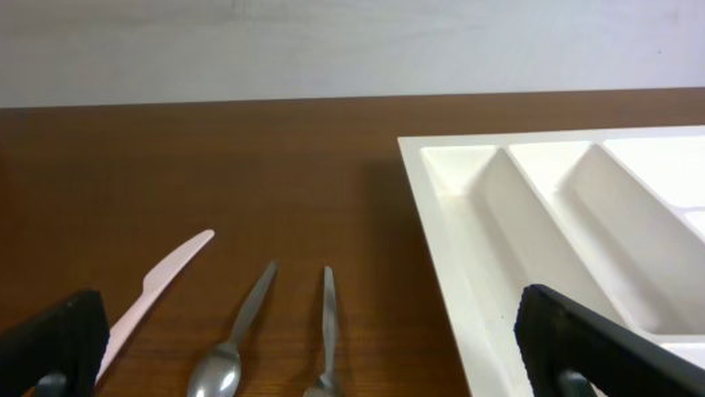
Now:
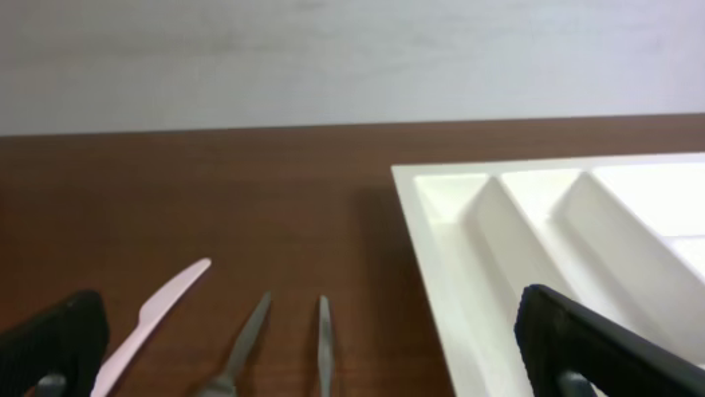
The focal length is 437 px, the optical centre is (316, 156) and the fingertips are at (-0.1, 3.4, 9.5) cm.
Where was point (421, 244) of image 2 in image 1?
[428, 217]
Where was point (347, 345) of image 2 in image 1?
[352, 314]
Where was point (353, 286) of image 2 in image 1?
[358, 257]
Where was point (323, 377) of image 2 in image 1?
[327, 345]
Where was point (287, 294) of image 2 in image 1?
[292, 264]
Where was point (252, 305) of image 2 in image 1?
[256, 274]
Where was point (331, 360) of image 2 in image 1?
[335, 329]
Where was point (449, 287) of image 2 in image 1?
[456, 261]
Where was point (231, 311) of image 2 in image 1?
[235, 281]
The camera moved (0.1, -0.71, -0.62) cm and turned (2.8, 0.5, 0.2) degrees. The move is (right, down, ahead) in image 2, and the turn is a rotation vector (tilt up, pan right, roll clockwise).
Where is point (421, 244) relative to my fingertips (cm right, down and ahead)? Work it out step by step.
Match in image 1: (428, 217)
Lens distortion: small
Corrected for the turn = (428, 217) rotated by (-2.8, -0.5, -0.2) degrees = (425, 238)
Parallax in y = 238 − 244 = -6 px, too small to triangulate
Depth ≈ 30.6 cm
Right of the camera = (x − centre x) × depth ÷ focal length = (421 − 316) × 30.6 ÷ 437 = 7.4 cm
Down from the camera = (y − centre y) × depth ÷ focal length = (244 − 156) × 30.6 ÷ 437 = 6.2 cm
Offset = (right, down, depth) − fingertips = (7.4, 6.2, 30.6) − (-0.1, 3.4, 9.5) = (7.5, 2.8, 21.1) cm
Is that point where the fingertips would close? no
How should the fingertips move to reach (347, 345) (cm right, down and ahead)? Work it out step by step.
Match in image 1: (352, 314)
Lens distortion: small
Corrected for the turn = (352, 314) rotated by (-2.8, -0.5, -0.2) degrees = (349, 338)
Parallax in y = 338 − 345 = -7 px, too small to triangulate
Depth ≈ 29.9 cm
Right of the camera = (x − centre x) × depth ÷ focal length = (347 − 316) × 29.9 ÷ 437 = 2.1 cm
Down from the camera = (y − centre y) × depth ÷ focal length = (345 − 156) × 29.9 ÷ 437 = 12.9 cm
Offset = (right, down, depth) − fingertips = (2.1, 12.9, 29.9) − (-0.1, 3.4, 9.5) = (2.2, 9.5, 20.4) cm
Is that point where the fingertips would close? no
